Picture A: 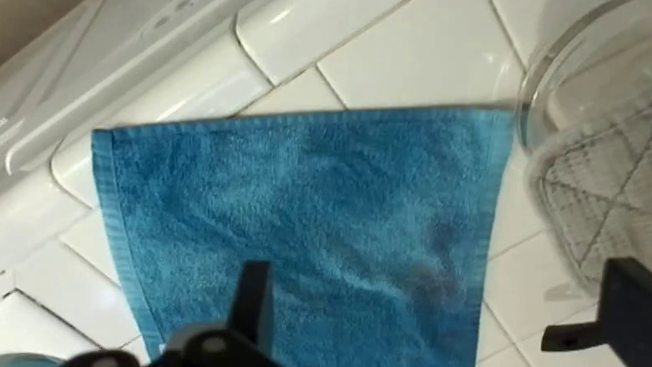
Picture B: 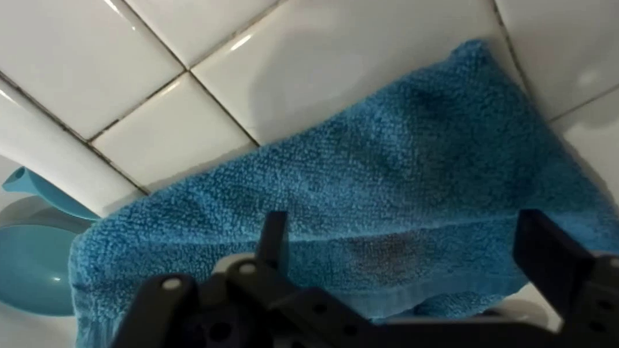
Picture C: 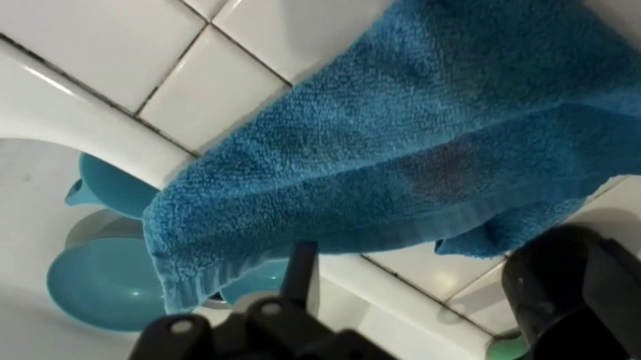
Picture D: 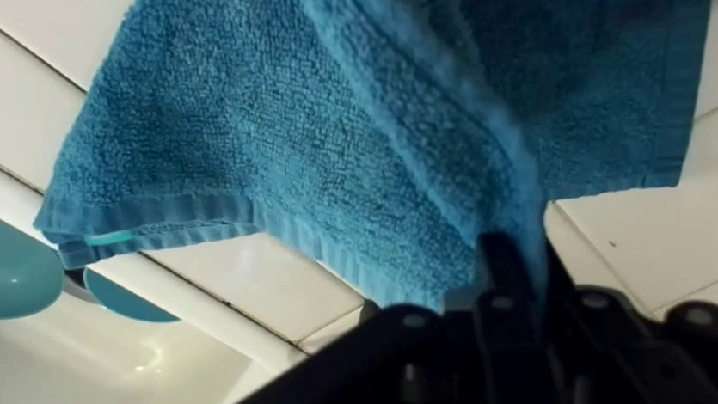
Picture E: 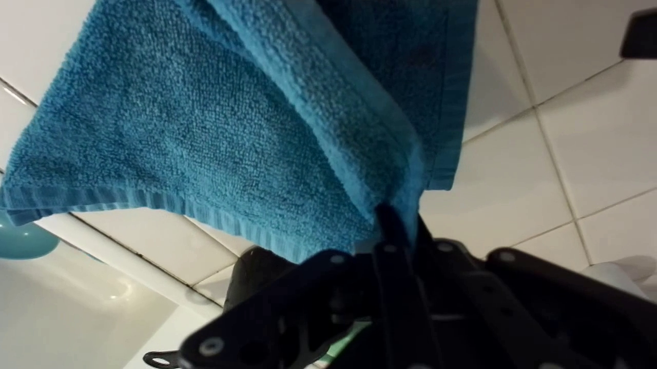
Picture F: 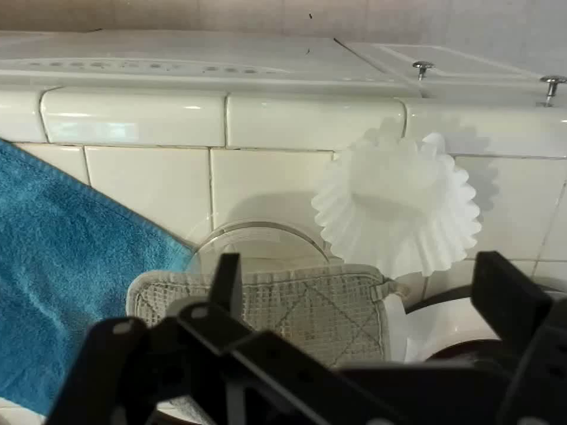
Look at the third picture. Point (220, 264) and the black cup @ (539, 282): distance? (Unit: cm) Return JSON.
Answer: {"estimate_cm": 17.9}
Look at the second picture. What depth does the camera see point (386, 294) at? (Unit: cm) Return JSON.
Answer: {"estimate_cm": 21.3}
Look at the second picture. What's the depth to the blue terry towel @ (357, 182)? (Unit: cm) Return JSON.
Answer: {"estimate_cm": 17.4}
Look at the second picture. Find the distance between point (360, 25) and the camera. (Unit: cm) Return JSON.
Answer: {"estimate_cm": 15.8}
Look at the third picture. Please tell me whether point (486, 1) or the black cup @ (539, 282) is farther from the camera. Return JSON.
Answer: {"estimate": "black cup @ (539, 282)"}
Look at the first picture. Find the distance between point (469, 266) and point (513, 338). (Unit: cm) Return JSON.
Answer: {"estimate_cm": 11.1}
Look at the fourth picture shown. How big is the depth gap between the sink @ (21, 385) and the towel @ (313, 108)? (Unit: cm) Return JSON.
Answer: {"estimate_cm": 43.9}
